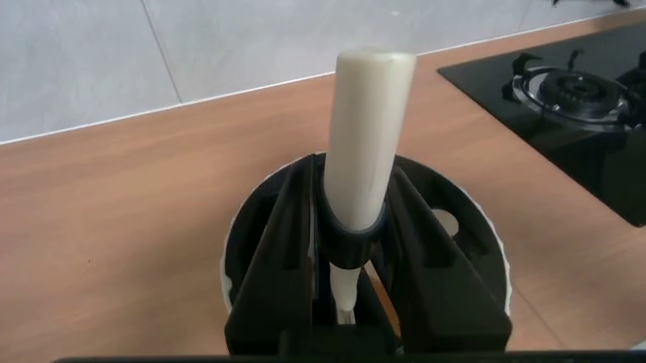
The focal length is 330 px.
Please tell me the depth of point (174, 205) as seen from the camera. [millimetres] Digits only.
427
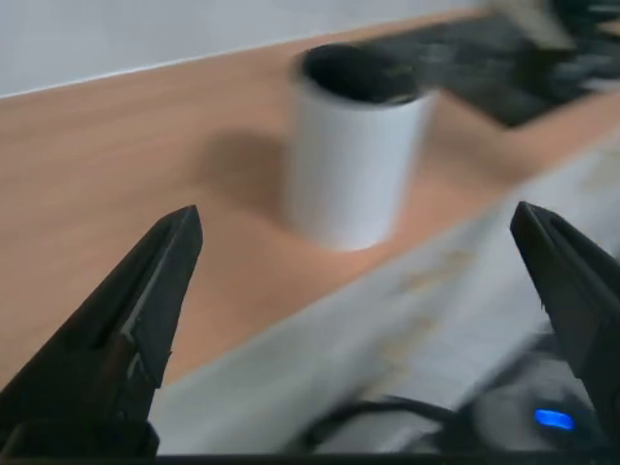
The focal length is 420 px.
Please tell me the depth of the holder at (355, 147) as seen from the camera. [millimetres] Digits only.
411
